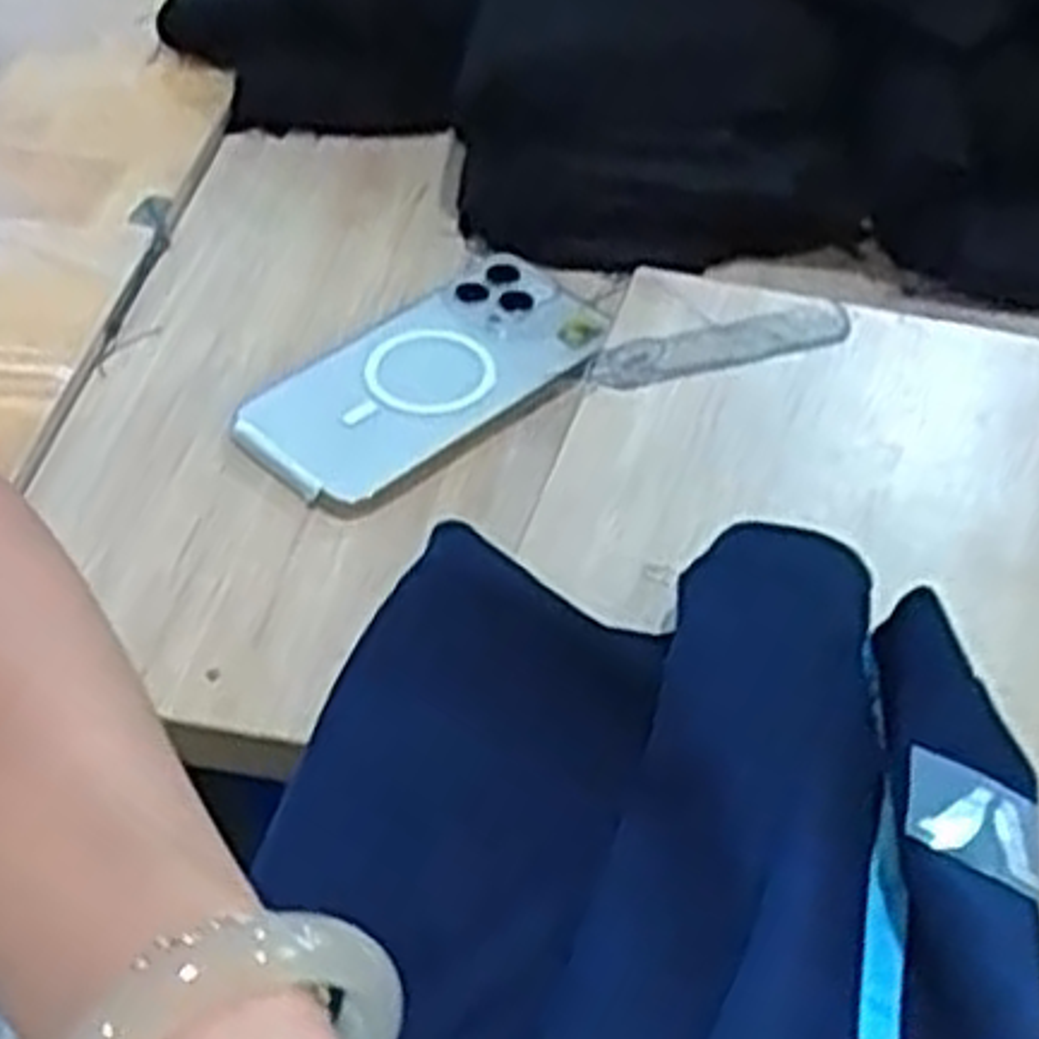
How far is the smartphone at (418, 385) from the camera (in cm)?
61.0
